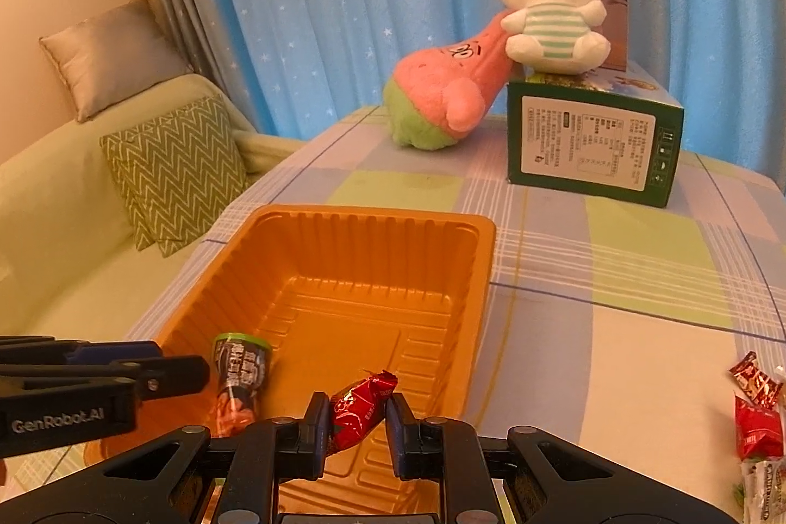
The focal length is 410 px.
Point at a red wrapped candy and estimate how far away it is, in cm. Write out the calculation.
Location: (361, 408)
Opposite edges: (347, 387), (371, 431)
Apparent size = √((371 - 347)² + (431 - 387)²) = 50 px
Actual size ≈ 1.7 cm
Distance = focal length · actual size / apparent size = 410 · 1.7 / 50 = 13.9 cm
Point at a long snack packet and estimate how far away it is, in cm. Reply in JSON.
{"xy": [239, 371], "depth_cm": 27.8}
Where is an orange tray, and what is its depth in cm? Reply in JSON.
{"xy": [484, 256], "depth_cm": 26.9}
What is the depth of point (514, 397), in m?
0.261
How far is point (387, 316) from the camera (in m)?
0.331
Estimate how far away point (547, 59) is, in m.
0.339
